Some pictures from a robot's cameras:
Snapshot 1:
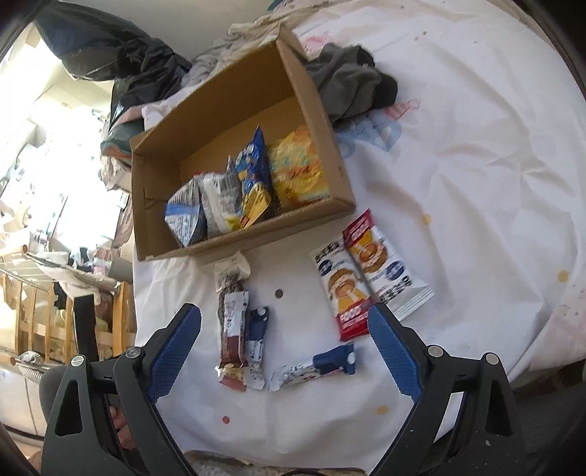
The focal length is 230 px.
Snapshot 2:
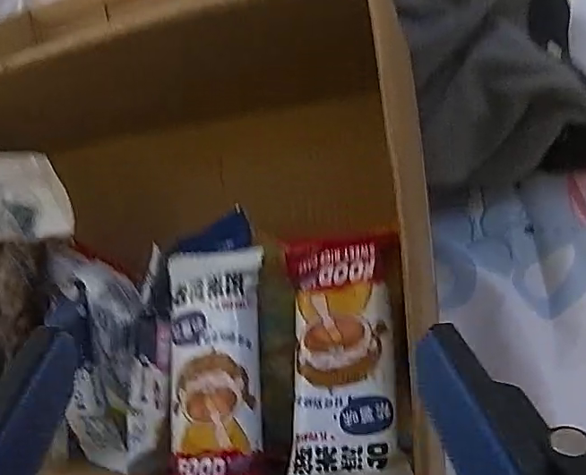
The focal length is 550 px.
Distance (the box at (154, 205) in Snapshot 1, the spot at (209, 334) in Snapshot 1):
21.7 cm
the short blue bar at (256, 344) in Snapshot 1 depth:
21.9 cm
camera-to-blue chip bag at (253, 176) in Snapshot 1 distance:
22.6 cm
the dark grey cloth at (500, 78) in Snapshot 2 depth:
24.6 cm
